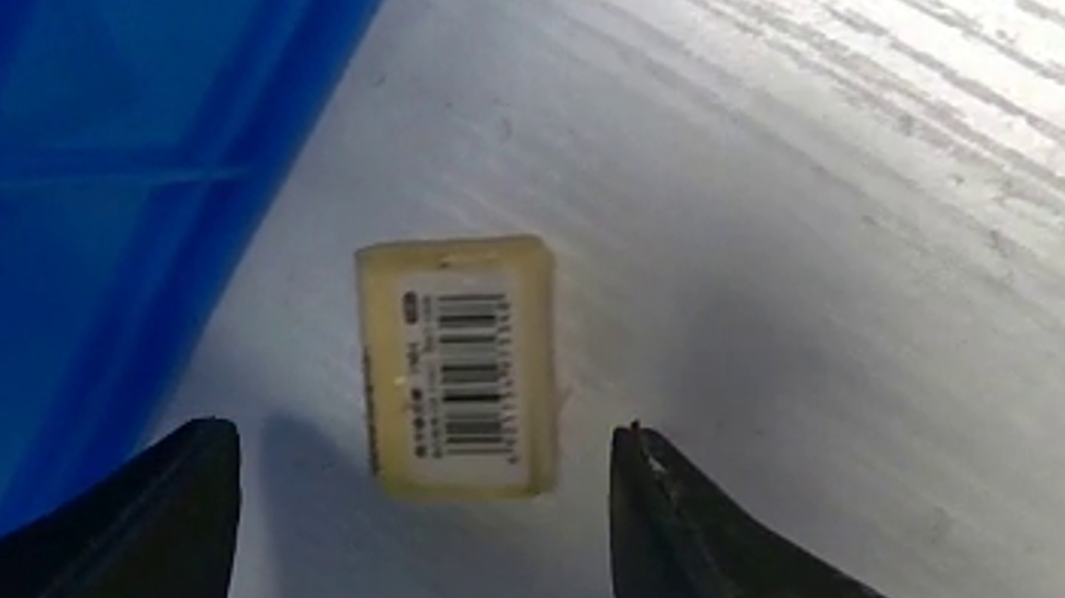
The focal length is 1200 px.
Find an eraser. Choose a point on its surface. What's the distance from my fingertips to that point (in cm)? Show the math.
Where the fingertips would meet: at (416, 446), depth ≈ 14.9 cm
Eraser: at (459, 368), depth ≈ 14.7 cm
Ahead = object depth − fingertip depth = 14.7 − 14.9 = -0.2 cm
Right of the fingertips ≈ 0.5 cm
Down from the fingertips ≈ -1.0 cm
Total distance = √(ahead² + right² + down²) = √((-0.2)² + 0.5² + (-1.0)²) = 1.1 cm
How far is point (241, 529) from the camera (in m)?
0.172
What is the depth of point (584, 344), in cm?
15.6
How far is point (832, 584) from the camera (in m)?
0.093
